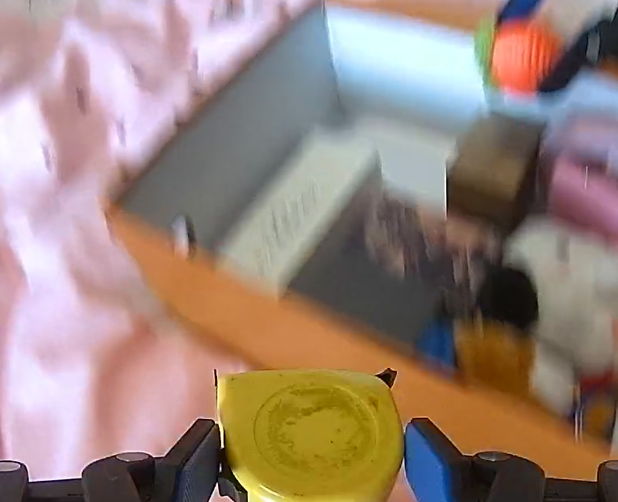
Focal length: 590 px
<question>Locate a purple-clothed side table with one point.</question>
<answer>Can't see any purple-clothed side table</answer>
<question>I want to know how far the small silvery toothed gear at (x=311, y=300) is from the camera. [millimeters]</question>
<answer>Can't see any small silvery toothed gear</answer>
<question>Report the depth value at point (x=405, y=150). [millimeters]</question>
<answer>406</answer>
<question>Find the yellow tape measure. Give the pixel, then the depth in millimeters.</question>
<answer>(x=311, y=449), 137 millimeters</answer>
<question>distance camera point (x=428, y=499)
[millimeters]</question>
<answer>113</answer>
